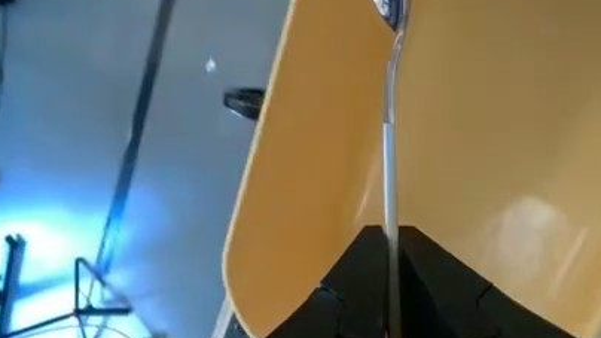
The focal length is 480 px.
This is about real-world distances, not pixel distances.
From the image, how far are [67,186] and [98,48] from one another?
647 millimetres

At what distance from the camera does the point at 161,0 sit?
1698mm

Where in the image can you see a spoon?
(387, 118)

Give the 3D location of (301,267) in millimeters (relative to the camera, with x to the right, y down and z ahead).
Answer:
(1, 45, 225)

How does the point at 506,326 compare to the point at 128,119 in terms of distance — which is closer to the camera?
the point at 506,326

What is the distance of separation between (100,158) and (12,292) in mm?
1160

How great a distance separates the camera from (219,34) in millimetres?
1541

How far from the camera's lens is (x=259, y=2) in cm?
142.6

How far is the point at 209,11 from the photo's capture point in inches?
61.34

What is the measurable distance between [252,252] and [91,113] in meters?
2.023

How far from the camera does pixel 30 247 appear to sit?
2485 millimetres

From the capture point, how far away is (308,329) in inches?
2.43

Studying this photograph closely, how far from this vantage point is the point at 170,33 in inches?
66.46

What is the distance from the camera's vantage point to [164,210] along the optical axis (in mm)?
1813

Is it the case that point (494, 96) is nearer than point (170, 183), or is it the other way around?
point (494, 96)

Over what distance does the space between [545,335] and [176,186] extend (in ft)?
5.780

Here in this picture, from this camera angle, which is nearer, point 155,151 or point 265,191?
point 265,191

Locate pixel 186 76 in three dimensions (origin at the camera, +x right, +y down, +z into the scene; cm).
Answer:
(-37.7, -30.9, 165.8)
